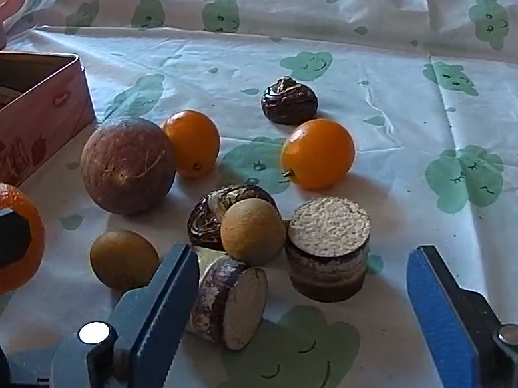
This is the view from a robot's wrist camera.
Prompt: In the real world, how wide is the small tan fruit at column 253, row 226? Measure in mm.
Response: 23

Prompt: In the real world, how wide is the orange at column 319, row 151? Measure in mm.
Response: 37

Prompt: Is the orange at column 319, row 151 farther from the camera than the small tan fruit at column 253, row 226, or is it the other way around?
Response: orange

